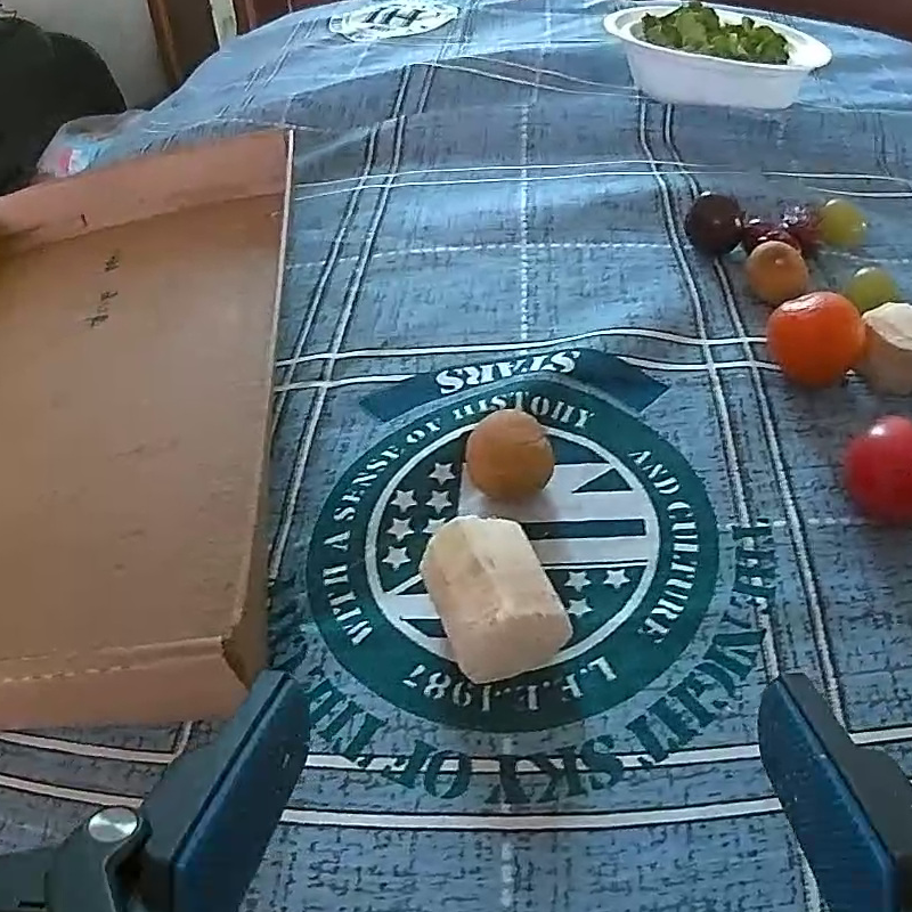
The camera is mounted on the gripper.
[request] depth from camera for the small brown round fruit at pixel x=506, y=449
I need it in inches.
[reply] Approx. 8 in
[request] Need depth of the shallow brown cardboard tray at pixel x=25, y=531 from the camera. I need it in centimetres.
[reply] Approx. 20 cm
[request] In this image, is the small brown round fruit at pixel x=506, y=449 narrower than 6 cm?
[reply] Yep
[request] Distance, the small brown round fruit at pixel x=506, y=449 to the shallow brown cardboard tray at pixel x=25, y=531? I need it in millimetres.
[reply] Approx. 169 mm
